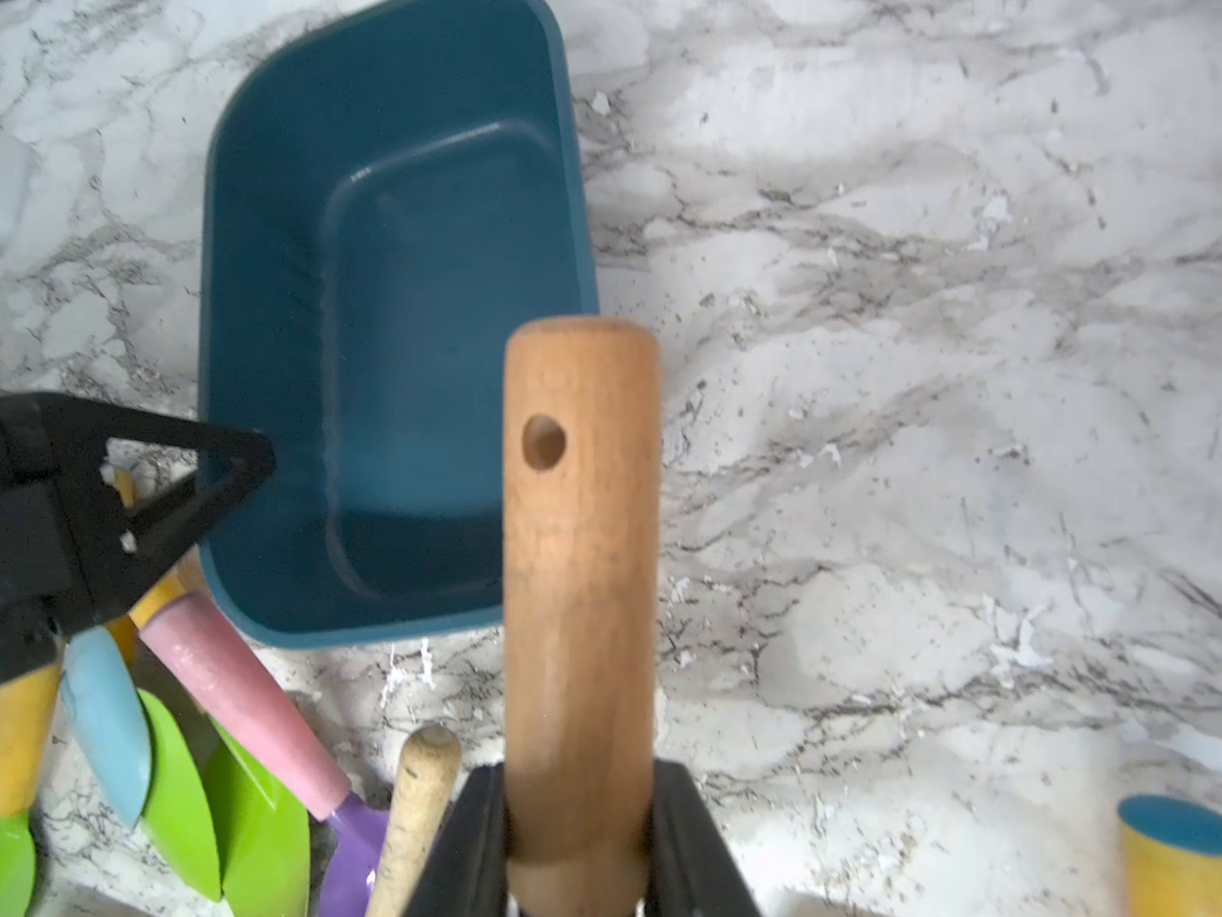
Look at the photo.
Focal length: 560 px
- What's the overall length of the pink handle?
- 99 millimeters.
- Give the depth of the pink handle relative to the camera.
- 211 millimeters.
